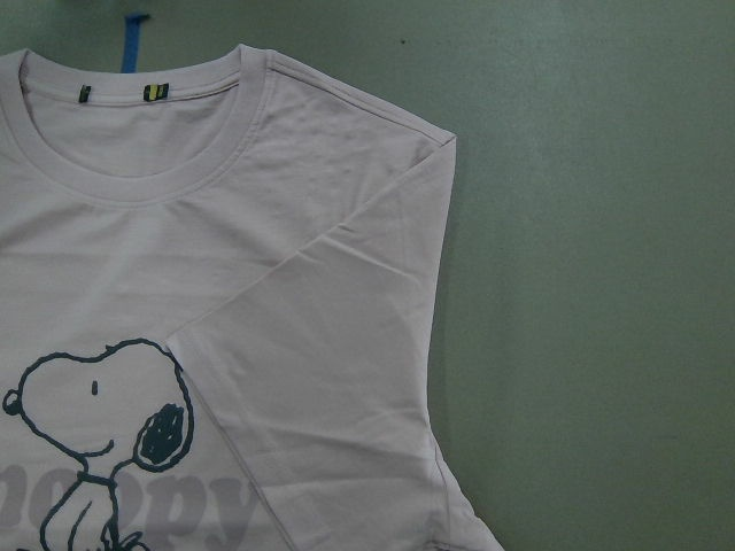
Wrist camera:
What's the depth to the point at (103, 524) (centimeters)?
31.2 centimeters.
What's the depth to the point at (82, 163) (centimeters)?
35.2 centimeters.
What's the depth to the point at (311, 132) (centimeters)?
34.3 centimeters.
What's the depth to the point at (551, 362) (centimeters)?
30.9 centimeters.
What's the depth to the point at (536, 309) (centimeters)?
31.4 centimeters.
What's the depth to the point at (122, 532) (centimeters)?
31.0 centimeters.
